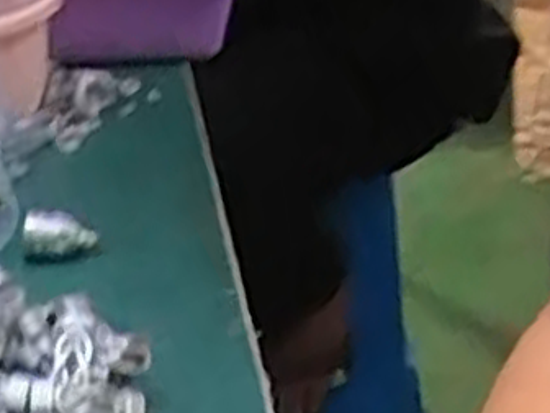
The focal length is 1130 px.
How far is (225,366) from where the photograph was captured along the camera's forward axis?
47.6cm

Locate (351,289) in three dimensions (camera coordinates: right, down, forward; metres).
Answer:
(0.087, 0.095, 1.314)

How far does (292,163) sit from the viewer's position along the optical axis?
113.3cm

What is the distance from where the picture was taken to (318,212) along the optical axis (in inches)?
47.58

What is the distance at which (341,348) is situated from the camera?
52.47 inches

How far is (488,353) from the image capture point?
178.5cm

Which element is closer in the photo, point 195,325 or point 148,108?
point 195,325

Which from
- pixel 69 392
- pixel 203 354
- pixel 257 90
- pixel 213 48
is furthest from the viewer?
pixel 257 90

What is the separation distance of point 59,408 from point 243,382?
0.270ft

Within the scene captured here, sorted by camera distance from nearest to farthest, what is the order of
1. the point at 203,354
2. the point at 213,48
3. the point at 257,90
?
the point at 203,354 < the point at 213,48 < the point at 257,90

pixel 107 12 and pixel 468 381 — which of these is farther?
pixel 468 381

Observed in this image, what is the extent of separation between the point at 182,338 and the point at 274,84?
0.608 m

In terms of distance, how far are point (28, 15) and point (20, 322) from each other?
0.880 feet

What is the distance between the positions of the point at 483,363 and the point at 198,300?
1309 millimetres

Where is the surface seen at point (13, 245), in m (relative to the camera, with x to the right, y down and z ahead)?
(-0.131, 0.019, 0.557)

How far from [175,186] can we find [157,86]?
157 mm

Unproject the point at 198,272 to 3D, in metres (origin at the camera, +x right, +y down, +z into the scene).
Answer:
(-0.037, 0.032, 0.546)

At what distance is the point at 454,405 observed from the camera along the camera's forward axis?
1720 mm

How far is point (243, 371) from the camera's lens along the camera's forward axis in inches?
18.66

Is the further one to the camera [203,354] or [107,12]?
[107,12]

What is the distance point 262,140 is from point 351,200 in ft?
0.671

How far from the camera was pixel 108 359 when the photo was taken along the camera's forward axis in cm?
44.3

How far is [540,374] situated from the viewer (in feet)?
1.213
